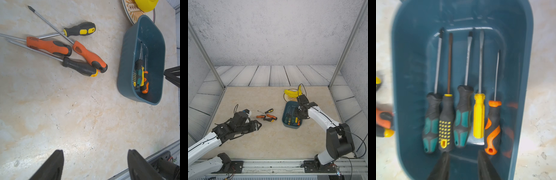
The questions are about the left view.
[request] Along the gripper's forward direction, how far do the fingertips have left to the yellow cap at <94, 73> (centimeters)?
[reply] 18 cm
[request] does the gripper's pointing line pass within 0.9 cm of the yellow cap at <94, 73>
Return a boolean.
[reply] False
